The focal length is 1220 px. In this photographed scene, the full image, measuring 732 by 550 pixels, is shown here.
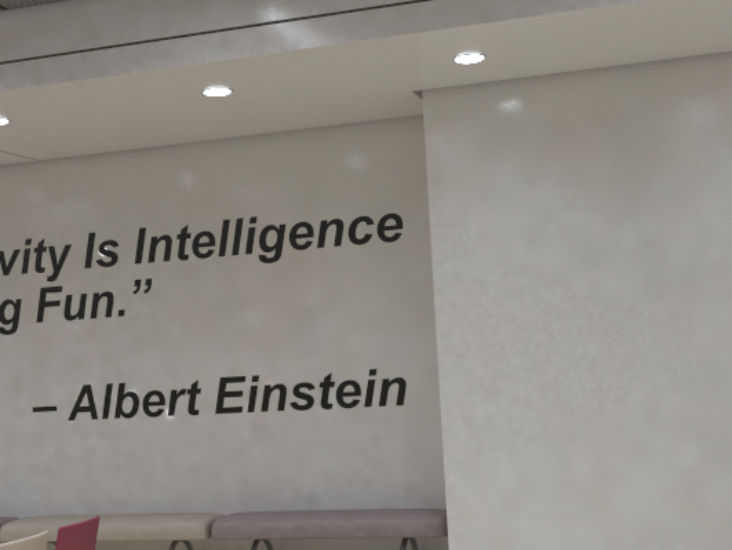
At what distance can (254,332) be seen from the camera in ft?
31.9

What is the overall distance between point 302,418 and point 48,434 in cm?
228

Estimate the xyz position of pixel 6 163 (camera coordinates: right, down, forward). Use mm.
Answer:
(-3026, -936, 10297)

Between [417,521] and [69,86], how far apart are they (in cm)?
383

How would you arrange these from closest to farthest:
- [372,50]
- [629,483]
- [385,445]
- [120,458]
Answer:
[372,50] < [629,483] < [385,445] < [120,458]

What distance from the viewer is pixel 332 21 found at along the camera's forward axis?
7.13 m

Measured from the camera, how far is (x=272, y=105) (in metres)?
8.68

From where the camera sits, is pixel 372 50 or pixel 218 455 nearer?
pixel 372 50

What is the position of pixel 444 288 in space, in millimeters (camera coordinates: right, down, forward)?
(539, 98, 8443)

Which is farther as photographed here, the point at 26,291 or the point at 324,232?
the point at 26,291

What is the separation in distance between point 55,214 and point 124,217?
0.64 m

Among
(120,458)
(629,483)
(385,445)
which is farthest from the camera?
(120,458)

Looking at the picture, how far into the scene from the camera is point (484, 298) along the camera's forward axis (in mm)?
8366

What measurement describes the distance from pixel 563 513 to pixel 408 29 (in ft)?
11.0

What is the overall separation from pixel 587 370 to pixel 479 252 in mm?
1081

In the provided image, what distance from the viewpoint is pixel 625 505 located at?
804cm

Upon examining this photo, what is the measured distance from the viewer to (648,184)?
26.6 ft

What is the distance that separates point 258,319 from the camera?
9.72m

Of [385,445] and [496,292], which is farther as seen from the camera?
[385,445]

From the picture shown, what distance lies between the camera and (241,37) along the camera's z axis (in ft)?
23.9

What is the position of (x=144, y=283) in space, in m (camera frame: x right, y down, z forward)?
(-1.82, 0.07, 10.02)

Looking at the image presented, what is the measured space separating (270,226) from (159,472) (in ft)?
7.26

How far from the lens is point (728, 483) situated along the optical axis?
786 cm
